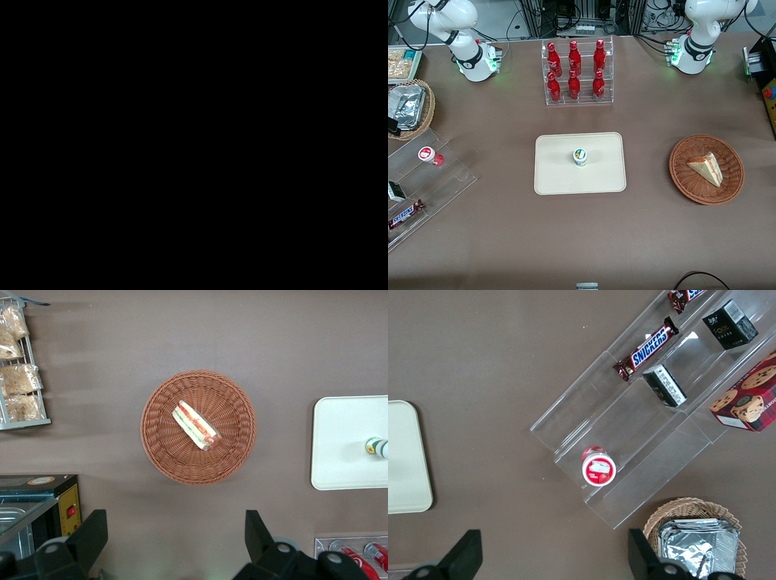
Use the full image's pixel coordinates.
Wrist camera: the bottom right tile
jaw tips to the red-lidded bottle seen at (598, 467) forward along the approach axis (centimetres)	25
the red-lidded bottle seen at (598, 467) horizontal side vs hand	right
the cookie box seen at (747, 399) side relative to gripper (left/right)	right
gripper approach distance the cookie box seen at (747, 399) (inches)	8
